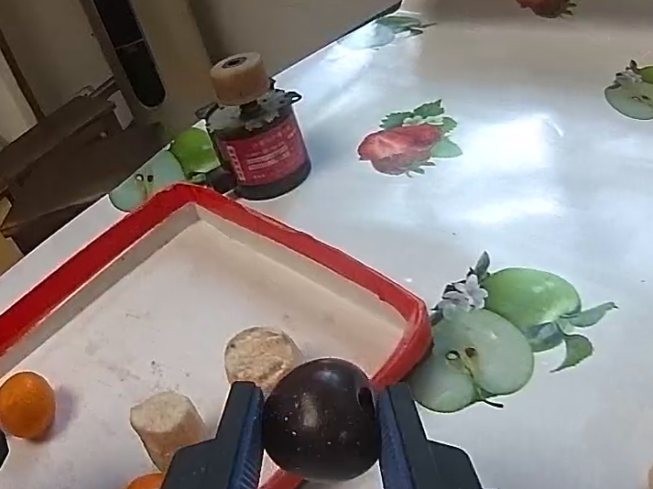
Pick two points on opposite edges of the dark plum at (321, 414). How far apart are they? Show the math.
Physical span ~ 2.7 cm
Endpoints: (321, 359), (321, 480)
Apparent span = 480 - 359 = 121 px
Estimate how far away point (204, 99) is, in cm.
203.6
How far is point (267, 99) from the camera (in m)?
0.36
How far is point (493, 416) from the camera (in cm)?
21.5
